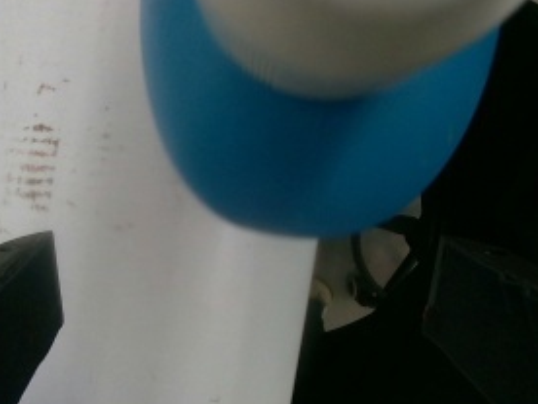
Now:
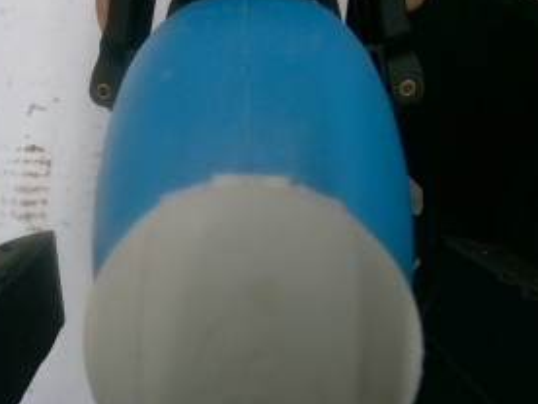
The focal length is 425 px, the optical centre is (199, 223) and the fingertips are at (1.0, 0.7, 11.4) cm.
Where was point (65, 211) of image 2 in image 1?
[70, 191]
